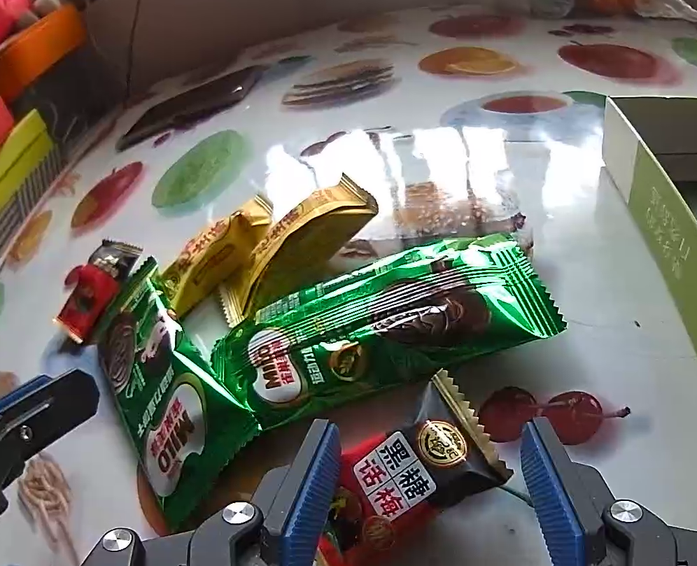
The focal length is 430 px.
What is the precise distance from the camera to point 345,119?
0.277 metres

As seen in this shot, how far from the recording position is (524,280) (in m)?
0.134

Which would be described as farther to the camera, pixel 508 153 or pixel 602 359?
pixel 508 153

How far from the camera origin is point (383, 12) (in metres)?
0.464

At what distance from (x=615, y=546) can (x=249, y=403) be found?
118 millimetres

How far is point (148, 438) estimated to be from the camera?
0.145m

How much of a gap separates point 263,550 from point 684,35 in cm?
49.5

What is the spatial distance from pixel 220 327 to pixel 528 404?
0.426ft

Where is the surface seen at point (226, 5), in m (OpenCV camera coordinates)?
(-0.190, -0.389, 0.501)

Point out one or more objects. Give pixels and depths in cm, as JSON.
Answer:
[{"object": "red-and-black plum candy packet", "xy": [408, 485], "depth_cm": 10.5}]

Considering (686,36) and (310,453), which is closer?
(310,453)

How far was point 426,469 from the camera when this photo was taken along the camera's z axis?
0.105m

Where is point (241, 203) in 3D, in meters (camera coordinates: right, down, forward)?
(-0.063, -0.046, 0.244)

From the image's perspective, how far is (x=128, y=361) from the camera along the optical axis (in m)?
0.170

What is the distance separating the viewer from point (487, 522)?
0.103 meters

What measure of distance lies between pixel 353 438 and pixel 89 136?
0.615m

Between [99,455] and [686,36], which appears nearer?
[99,455]

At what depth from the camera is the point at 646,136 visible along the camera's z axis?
163 millimetres
